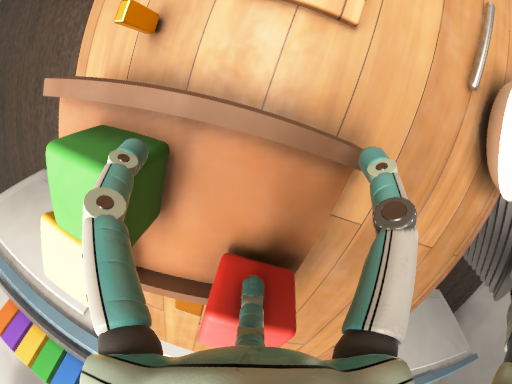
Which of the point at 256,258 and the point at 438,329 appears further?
the point at 438,329

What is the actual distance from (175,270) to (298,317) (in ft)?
0.790

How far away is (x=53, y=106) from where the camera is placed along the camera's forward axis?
37.69 inches

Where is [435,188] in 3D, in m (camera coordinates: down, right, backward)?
(-0.005, 0.237, -0.209)

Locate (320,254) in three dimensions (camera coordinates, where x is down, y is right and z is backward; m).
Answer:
(0.083, 0.086, -0.264)

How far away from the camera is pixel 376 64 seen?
0.161 m

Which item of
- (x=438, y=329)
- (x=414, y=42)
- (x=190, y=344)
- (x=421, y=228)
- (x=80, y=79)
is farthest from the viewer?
(x=438, y=329)

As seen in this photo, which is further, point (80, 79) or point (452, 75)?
point (452, 75)

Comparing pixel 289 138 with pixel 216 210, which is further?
pixel 216 210

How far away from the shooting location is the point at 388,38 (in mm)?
146

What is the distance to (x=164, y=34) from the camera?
0.537ft

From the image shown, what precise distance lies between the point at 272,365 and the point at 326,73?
0.214 metres

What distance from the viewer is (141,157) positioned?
10.3 cm

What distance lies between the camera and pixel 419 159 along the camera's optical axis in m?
0.197

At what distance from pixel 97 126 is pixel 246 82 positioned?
0.473 feet

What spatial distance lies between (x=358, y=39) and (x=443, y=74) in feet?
0.386

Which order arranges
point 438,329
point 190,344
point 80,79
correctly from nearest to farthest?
1. point 80,79
2. point 190,344
3. point 438,329

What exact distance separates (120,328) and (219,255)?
0.196 metres

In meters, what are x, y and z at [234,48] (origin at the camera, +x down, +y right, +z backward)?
(-0.137, -0.021, -0.170)

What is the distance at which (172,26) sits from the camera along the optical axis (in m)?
0.160

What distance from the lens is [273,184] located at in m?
0.193

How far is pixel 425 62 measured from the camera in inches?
5.84

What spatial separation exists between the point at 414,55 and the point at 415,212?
21.0 cm
